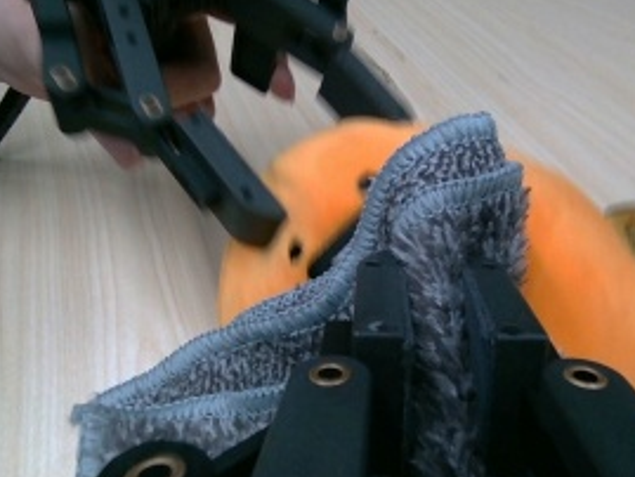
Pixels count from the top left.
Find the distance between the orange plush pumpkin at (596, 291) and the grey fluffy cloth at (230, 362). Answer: 78 mm.
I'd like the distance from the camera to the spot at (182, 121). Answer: 148 mm.
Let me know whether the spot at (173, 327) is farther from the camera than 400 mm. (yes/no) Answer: No.
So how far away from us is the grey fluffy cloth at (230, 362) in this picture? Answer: 103 mm.
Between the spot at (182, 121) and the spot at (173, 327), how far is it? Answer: 112 mm.
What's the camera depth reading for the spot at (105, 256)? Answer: 265 mm.
